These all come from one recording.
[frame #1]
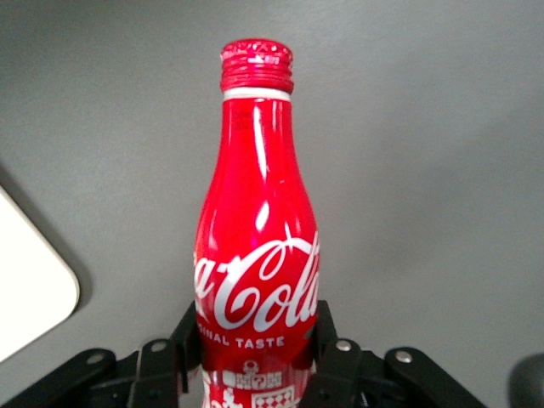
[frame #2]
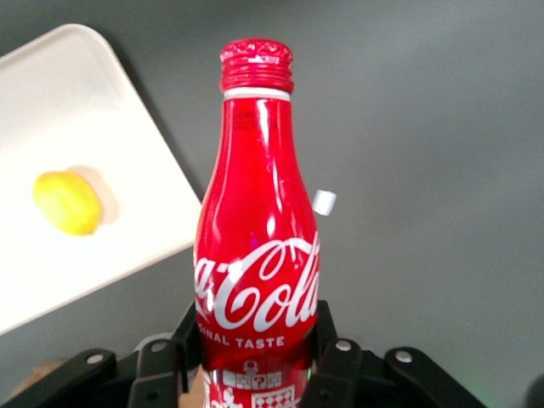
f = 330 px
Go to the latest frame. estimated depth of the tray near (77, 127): 369 millimeters
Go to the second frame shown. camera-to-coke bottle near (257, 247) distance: 107 millimeters
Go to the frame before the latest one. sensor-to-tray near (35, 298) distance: 312 millimeters
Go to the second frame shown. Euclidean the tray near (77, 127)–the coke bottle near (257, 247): 356 millimeters
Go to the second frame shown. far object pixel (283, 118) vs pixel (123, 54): pixel (123, 54)
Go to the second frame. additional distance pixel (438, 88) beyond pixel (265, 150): 269 millimeters
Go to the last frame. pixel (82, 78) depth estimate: 355 millimeters
